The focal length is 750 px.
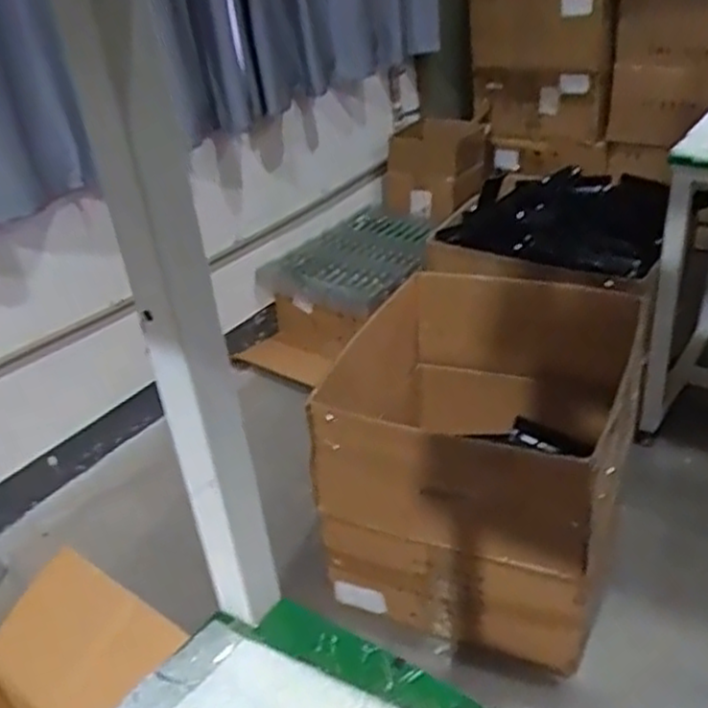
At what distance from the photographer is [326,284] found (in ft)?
8.198

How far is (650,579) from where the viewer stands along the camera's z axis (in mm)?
1540

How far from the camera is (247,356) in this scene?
2.511 m

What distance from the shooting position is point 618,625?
152.4 centimetres

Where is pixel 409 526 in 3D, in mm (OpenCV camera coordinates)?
(105, 327, 1421)

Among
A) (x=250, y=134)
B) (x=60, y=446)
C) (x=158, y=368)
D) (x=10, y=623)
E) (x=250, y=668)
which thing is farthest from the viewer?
(x=250, y=134)

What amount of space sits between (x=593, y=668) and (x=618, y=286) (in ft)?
2.626

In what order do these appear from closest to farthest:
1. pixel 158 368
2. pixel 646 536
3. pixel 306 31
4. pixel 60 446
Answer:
pixel 158 368 < pixel 646 536 < pixel 60 446 < pixel 306 31

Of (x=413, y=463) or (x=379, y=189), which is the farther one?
(x=379, y=189)

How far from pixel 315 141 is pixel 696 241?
1347 millimetres

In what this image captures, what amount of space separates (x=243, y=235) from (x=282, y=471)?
86.7 centimetres

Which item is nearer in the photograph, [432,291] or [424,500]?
[424,500]

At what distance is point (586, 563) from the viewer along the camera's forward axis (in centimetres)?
129.4

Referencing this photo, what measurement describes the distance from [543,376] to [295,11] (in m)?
1.548

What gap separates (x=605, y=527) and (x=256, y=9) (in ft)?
6.221

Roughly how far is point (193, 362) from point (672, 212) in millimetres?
1420

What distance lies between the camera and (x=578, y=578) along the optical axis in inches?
51.66

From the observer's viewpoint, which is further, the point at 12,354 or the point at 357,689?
the point at 12,354

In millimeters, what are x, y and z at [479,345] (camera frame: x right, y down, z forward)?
(332, -22, 1980)

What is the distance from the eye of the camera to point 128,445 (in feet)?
6.703

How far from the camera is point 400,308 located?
159.6cm

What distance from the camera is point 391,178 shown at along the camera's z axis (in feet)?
9.532

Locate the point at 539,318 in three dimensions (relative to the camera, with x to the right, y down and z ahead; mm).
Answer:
(443, -84, 1783)
